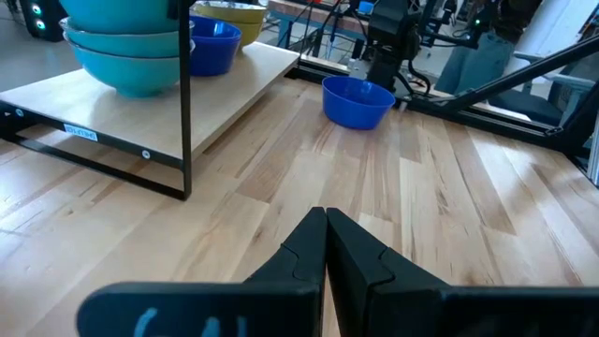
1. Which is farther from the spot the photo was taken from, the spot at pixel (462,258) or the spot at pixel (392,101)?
the spot at pixel (392,101)
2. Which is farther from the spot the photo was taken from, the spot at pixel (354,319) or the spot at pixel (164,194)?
the spot at pixel (164,194)
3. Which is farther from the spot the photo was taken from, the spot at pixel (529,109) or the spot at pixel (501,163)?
the spot at pixel (529,109)
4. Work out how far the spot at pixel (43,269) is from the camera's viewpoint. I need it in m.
about 0.204 meters
